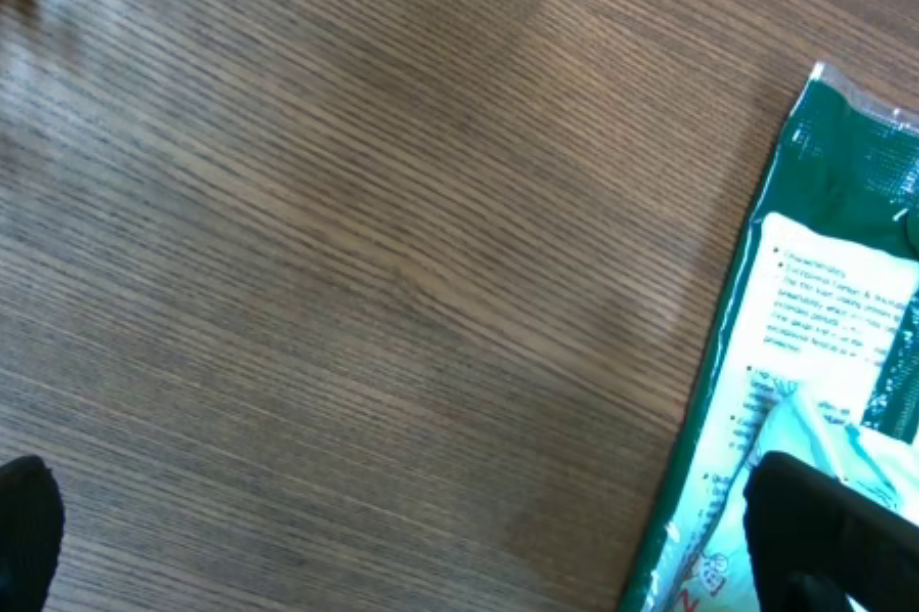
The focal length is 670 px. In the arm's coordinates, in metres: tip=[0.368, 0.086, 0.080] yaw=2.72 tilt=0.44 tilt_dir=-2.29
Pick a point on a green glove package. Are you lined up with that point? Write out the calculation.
Green glove package: pixel (889, 303)
Where the gripper would land: (357, 363)
Gap right in the picture: about 0.162 m
Gap up in the picture: about 0.017 m
Picture right, in the arm's axes = (cos(yaw), sin(yaw)) = (cos(2.72), sin(2.72)) = (-0.912, 0.409)
Picture up, in the arm's axes = (-sin(yaw), cos(yaw)) = (-0.409, -0.912)
Move = gap right * picture right + gap up * picture up = 0.162 * (-0.912, 0.409) + 0.017 * (-0.409, -0.912) = (-0.155, 0.051) m
Target = tip + move = (0.368, 0.086) + (-0.155, 0.051) = (0.213, 0.137) m
Length of the move = sqrt((-0.155)^2 + 0.051^2) = 0.163 m
Lined up (within 0.02 m)? 0.163 >= 0.02, so no
